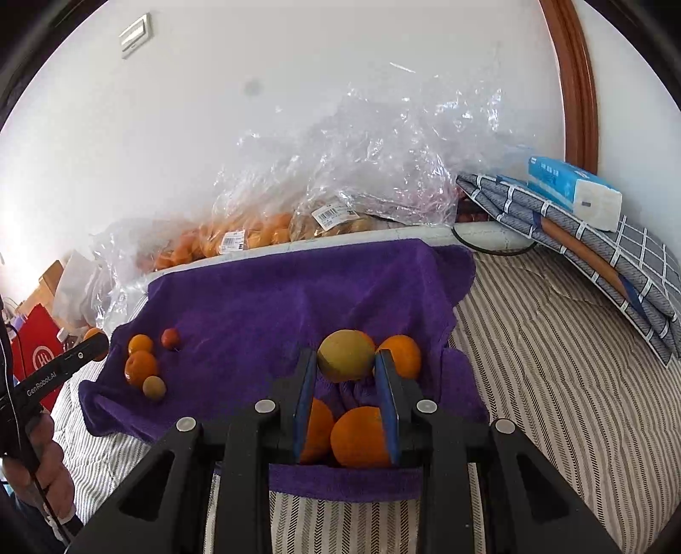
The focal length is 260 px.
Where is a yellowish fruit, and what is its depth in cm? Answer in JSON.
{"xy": [346, 353], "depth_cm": 11.7}
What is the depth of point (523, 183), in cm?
33.1
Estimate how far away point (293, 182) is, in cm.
36.6
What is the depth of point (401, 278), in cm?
23.6
